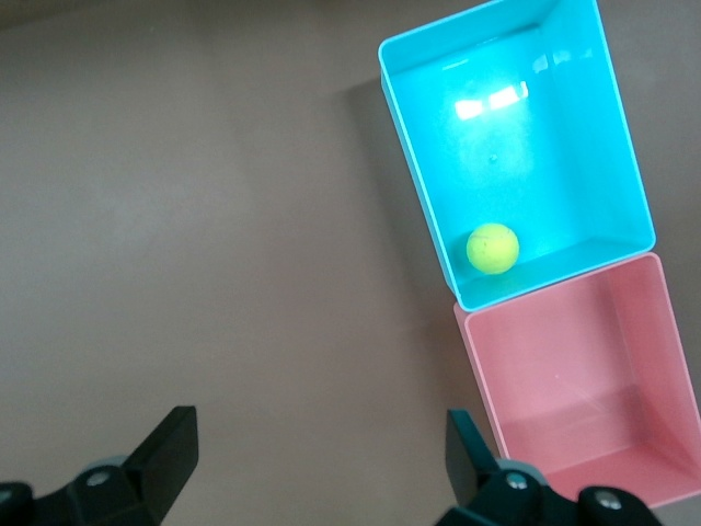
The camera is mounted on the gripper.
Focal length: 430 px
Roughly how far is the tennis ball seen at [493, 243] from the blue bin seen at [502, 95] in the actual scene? Roughly 0.204 metres.
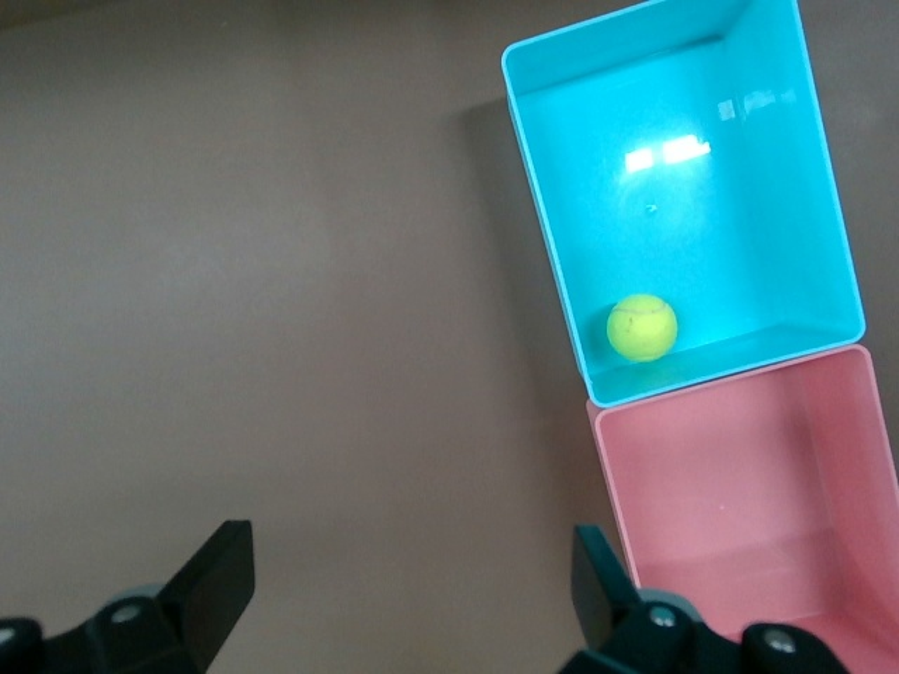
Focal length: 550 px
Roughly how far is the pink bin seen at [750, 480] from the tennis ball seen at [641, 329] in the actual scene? Roughly 0.223 metres.
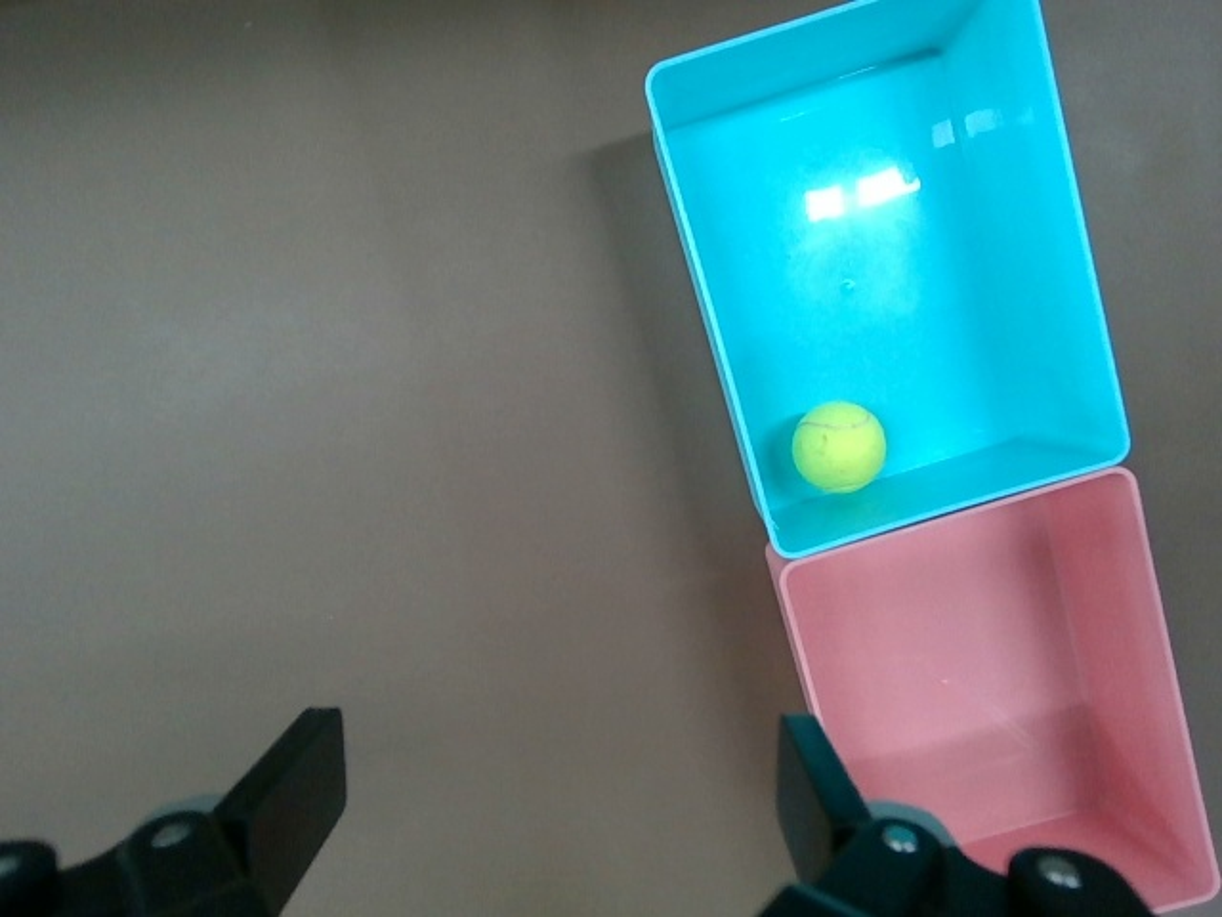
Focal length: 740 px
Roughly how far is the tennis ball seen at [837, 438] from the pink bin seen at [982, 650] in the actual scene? Roughly 0.233 metres.
